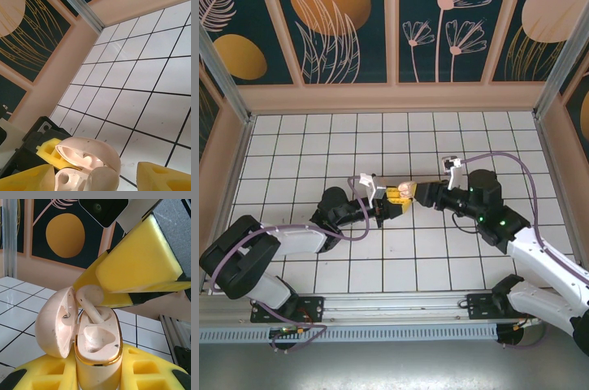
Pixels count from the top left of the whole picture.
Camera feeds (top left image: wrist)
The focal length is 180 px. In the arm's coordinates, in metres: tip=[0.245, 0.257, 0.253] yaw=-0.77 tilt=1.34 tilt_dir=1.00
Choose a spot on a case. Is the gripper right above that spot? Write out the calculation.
Case: pixel (65, 184)
Where the gripper would land: (98, 174)
Error right in the image ≈ -0.035 m
Error up in the image ≈ 0.007 m, after correcting for the viewing angle (in raw pixels, the point is below the landing spot)
Image right, in the arm's axes = (cos(yaw), sin(yaw)) = (cos(-0.77), sin(-0.77)) = (0.718, -0.696)
Image up, in the arm's axes = (-sin(yaw), cos(yaw)) = (0.696, 0.718)
Move = error right × image right + error up × image up = -0.035 × (0.718, -0.696) + 0.007 × (0.696, 0.718) = (-0.020, 0.029) m
Target = tip + move = (0.245, 0.257) + (-0.020, 0.029) = (0.225, 0.286) m
Distance to move = √((-0.020)² + 0.029²) = 0.035 m
Lined up (within 0.02 m)? 0.035 ≥ 0.02, so no
